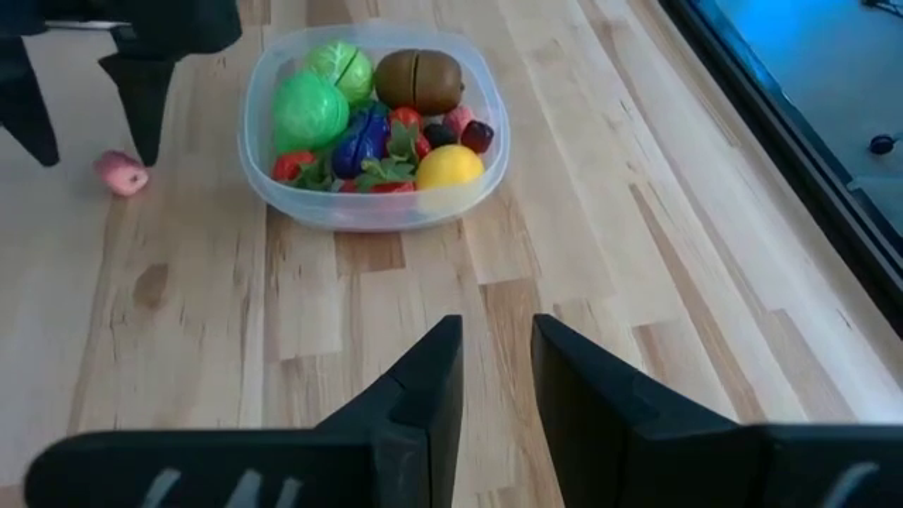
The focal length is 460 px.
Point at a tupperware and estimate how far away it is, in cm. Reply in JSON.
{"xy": [330, 210], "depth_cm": 25.8}
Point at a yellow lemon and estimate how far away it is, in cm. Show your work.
Pixel: (449, 167)
Edges: (418, 170), (482, 161)
Apparent size = √((482 − 418)² + (170 − 161)²) = 65 px
Physical size ≈ 4.1 cm
Depth = focal length × physical size / apparent size = 460 × 4.1 / 65 = 29.0 cm
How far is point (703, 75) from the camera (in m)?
0.442
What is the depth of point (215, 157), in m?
0.329
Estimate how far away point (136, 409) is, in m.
0.237
